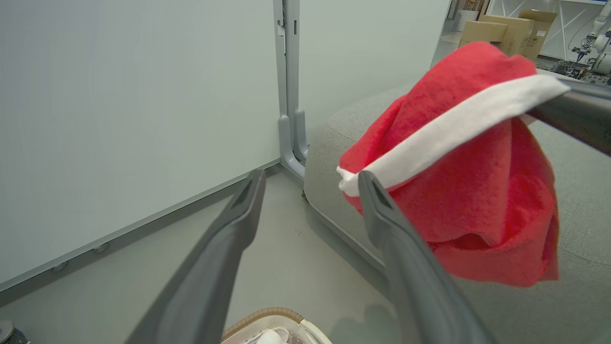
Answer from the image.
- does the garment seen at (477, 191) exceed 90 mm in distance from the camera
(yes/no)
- Yes.
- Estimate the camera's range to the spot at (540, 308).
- 283 mm.
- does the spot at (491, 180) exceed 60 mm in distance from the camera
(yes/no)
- Yes.
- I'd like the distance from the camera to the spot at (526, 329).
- 301 mm.
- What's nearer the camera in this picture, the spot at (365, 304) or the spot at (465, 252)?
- The spot at (465, 252).
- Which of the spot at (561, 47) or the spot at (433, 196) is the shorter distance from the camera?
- The spot at (433, 196).
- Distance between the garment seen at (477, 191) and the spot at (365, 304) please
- 485 mm.
